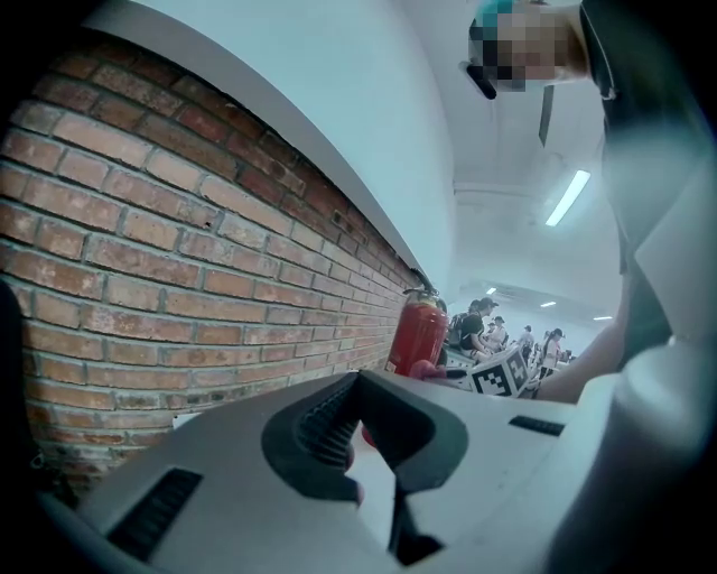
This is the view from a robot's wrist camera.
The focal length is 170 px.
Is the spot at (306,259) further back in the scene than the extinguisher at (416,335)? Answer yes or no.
Yes.

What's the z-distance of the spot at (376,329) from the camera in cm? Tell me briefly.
Measured from the camera, the spot at (376,329) is 101.7 centimeters away.

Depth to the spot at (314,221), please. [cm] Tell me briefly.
Measured from the camera, the spot at (314,221) is 48.6 centimeters away.

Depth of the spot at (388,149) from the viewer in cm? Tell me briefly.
The spot at (388,149) appears at a camera distance of 46.8 centimeters.

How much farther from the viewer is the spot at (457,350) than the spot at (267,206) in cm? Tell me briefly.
The spot at (457,350) is farther from the camera than the spot at (267,206) by 179.4 centimeters.

